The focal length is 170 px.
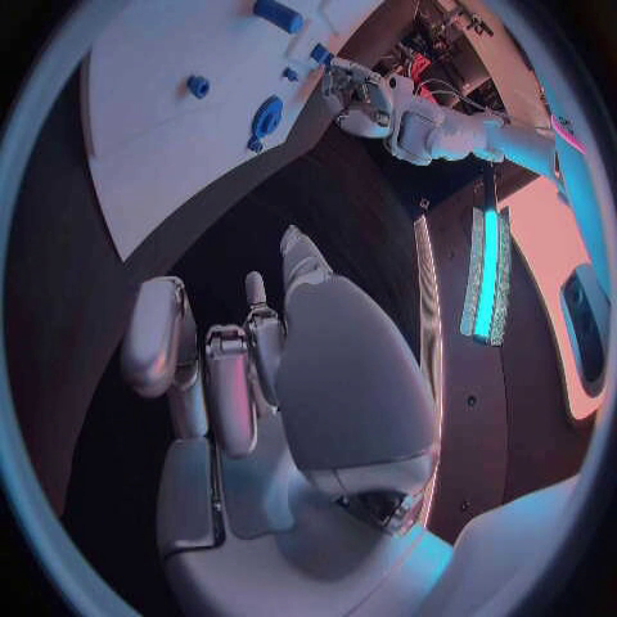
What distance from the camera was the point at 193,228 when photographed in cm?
26.8

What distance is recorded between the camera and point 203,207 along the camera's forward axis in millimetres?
261

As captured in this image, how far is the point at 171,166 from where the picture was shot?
125 mm

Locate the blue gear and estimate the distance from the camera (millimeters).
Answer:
(266, 118), 197 millimeters

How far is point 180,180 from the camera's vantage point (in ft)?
0.501

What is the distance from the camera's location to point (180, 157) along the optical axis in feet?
0.420

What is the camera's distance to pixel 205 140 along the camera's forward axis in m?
0.143

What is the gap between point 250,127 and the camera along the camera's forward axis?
198mm

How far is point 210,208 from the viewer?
0.286m

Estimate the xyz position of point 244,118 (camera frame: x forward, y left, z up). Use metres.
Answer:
(0.172, 0.077, 0.201)

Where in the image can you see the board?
(167,143)
